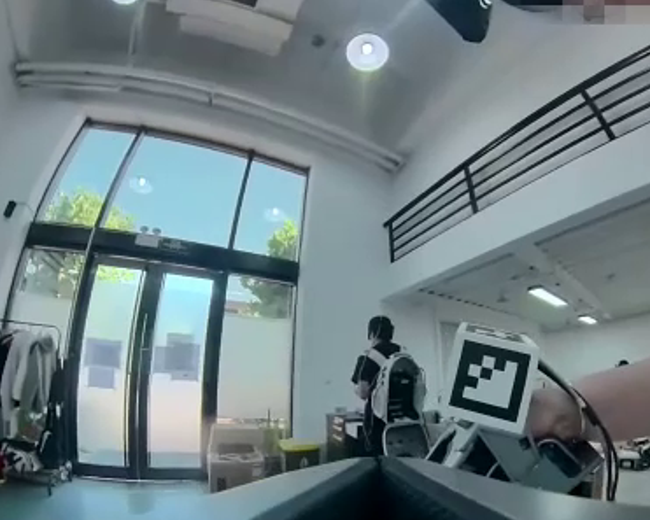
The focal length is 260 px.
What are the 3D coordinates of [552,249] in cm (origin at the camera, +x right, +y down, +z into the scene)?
(315.3, -33.2, 296.1)

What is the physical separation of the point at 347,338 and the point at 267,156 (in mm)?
3671

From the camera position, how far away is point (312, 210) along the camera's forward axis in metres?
4.721

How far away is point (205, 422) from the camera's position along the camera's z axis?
302.2 centimetres

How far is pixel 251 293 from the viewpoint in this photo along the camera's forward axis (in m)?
4.017

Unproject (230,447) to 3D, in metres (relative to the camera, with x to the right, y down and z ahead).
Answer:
(-1.156, 1.998, 2.457)

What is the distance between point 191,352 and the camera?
3362 millimetres

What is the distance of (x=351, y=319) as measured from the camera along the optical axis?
166.02 inches

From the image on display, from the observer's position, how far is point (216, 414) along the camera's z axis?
3.119m

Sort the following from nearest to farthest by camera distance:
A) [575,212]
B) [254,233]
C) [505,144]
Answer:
[575,212], [505,144], [254,233]

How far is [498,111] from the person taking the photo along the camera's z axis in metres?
3.415

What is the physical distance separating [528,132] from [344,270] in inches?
135.19

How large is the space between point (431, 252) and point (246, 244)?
2.877 metres

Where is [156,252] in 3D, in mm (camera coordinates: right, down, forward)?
(-2399, -190, 3682)

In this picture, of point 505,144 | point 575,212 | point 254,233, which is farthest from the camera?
point 254,233

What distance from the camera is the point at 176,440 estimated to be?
2816mm

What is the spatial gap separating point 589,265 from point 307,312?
181.81 inches

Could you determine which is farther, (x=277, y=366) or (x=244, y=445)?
(x=277, y=366)

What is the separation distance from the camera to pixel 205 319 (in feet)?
11.844

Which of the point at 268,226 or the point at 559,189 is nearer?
the point at 559,189

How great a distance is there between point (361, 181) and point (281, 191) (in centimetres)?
162.0

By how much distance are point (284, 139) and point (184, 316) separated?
3515 millimetres
